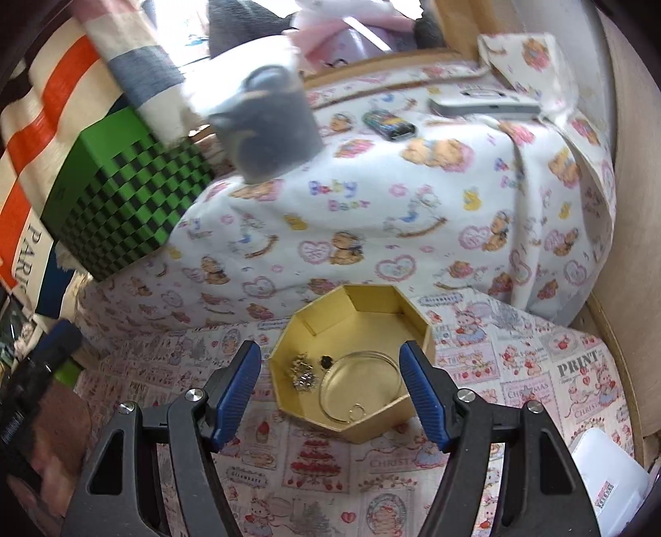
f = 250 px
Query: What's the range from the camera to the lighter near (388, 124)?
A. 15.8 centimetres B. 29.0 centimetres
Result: A
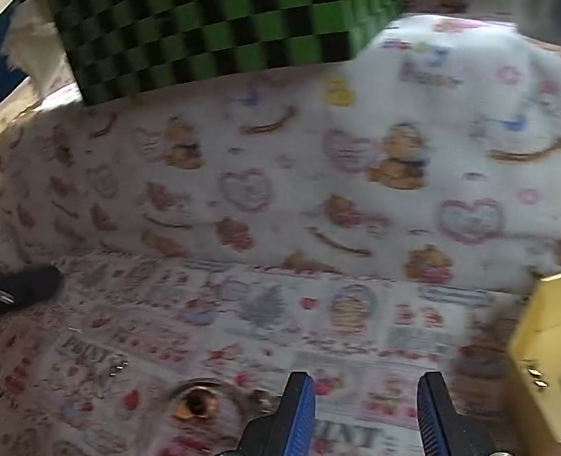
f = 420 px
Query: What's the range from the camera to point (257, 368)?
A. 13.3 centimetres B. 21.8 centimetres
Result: B
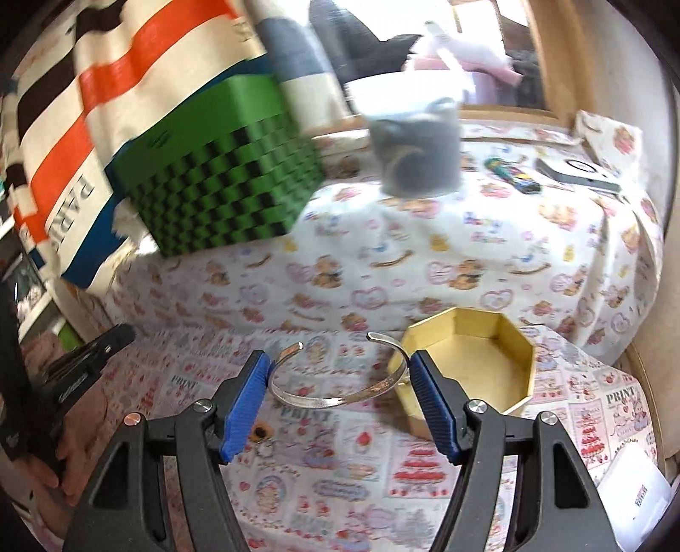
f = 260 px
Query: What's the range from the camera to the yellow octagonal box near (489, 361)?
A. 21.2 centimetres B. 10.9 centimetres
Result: A
